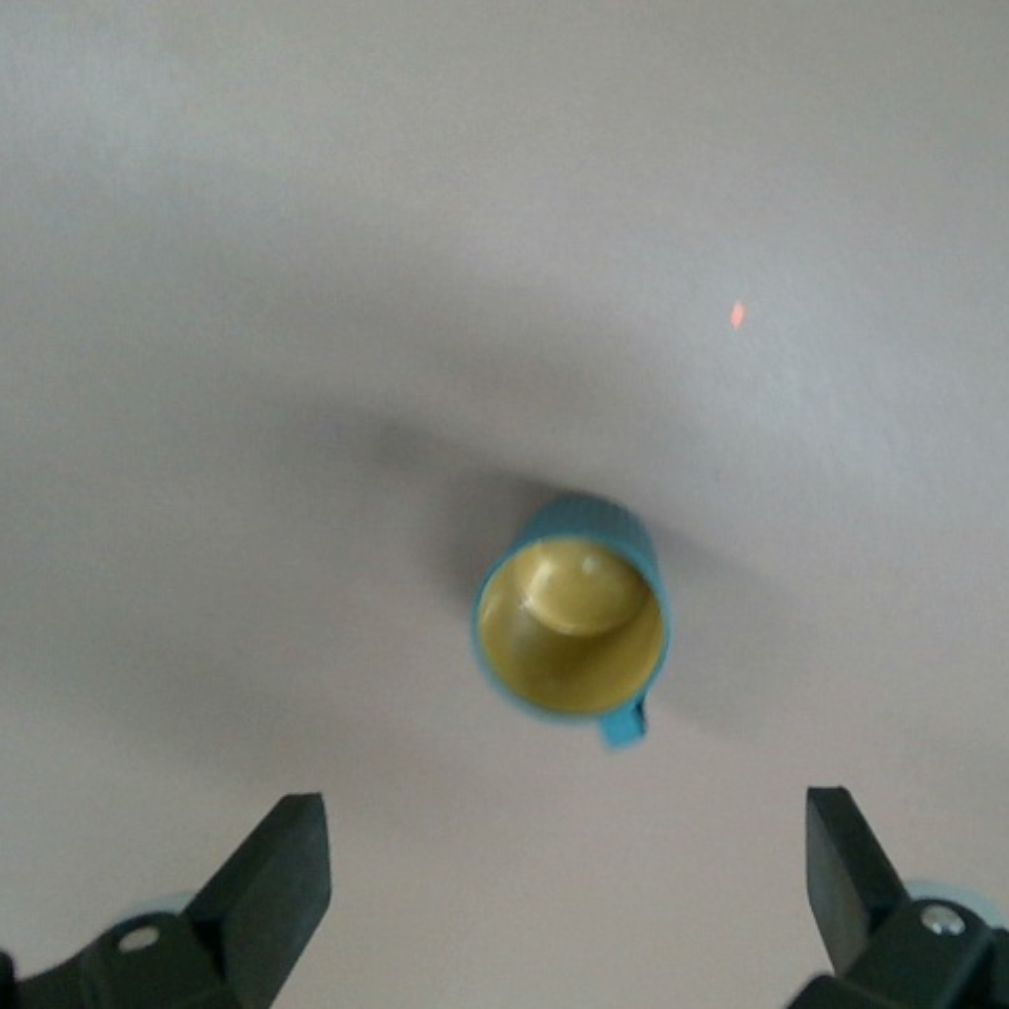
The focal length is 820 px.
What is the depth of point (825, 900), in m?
0.135
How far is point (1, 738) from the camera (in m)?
0.437
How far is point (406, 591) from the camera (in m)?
0.417
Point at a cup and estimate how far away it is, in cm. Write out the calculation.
Pixel: (570, 625)
Edge pixels: (547, 717), (605, 502)
Size in pixels = √((605 − 547)² + (717 − 502)²) = 223 px
Actual size ≈ 10.5 cm
Distance from the camera = focal length × actual size ÷ size in pixels = 820 × 10.5 ÷ 223 = 38.6 cm
